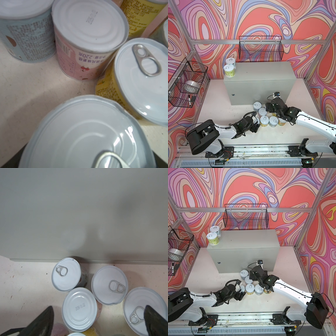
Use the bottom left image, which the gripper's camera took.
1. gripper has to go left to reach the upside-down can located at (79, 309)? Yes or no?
Yes
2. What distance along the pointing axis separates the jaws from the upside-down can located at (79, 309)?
Around 69mm to go.
